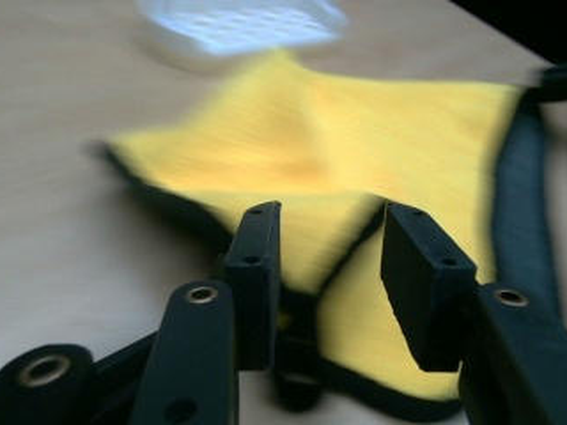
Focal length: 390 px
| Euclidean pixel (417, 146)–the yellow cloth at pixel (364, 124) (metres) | 0.04 |
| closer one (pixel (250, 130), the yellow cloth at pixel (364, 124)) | pixel (250, 130) |
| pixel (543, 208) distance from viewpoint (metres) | 0.27 |
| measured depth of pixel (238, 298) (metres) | 0.07 |
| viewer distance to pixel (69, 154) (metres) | 0.19 |
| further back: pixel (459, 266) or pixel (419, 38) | pixel (419, 38) |
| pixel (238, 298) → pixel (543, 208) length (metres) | 0.28 |
